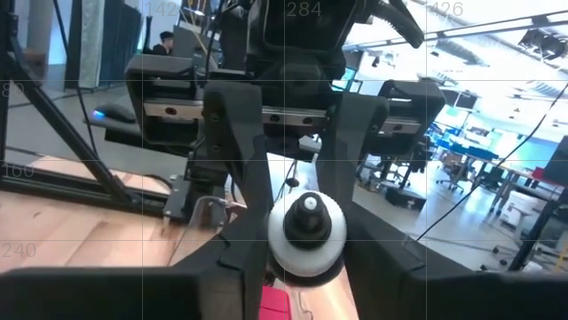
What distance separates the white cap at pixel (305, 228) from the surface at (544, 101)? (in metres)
6.08
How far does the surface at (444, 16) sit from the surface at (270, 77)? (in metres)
4.93
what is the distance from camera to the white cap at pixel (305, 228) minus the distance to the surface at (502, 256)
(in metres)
-3.34
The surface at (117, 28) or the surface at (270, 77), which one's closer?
surface at (270, 77)
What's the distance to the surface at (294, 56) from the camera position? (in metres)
0.17
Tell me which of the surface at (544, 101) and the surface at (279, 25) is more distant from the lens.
surface at (544, 101)
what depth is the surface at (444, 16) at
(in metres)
4.04
